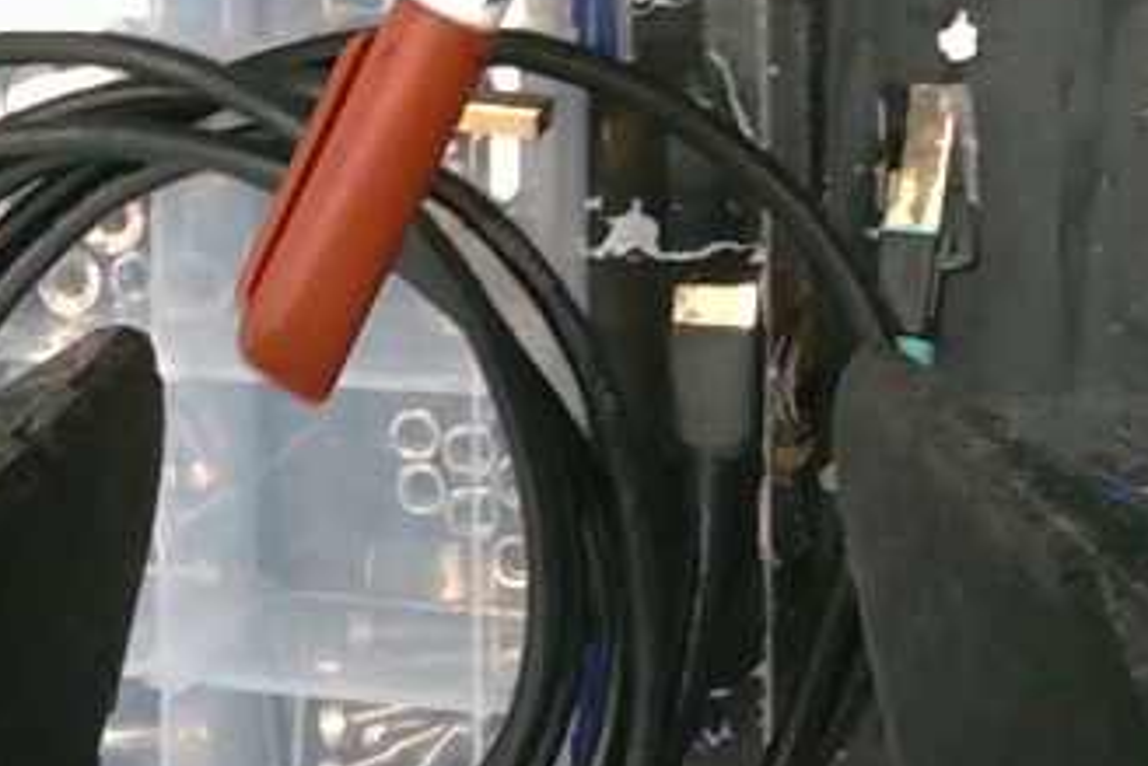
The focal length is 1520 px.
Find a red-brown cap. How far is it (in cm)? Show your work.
Position in the image: (341, 218)
Opposite edges: (270, 379), (433, 15)
Size in the image = √((433 − 270)² + (379 − 15)²) = 399 px
Actual size ≈ 3.9 cm
Depth = focal length × actual size ÷ size in the image = 1520 × 3.9 ÷ 399 = 14.9 cm
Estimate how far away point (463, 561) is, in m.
0.234
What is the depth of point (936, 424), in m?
0.113
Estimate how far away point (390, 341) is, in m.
0.234
